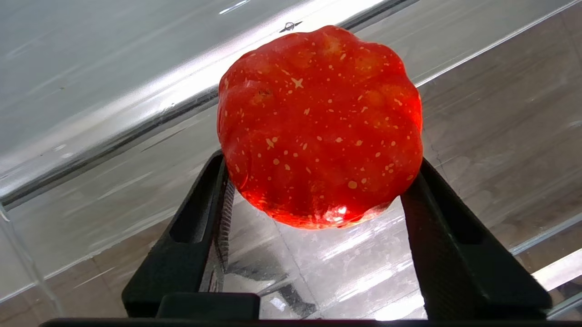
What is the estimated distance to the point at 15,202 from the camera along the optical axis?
0.237m

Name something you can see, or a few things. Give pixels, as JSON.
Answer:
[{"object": "ribbed orange-red toy pumpkin", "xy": [319, 125]}]
